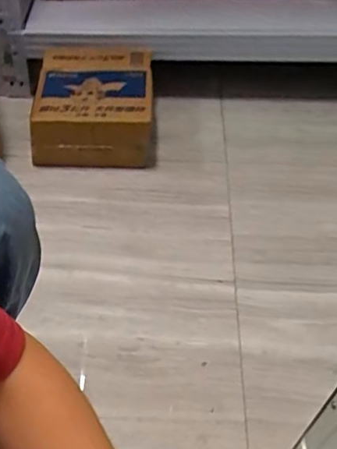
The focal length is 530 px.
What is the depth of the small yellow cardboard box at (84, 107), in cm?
92.4
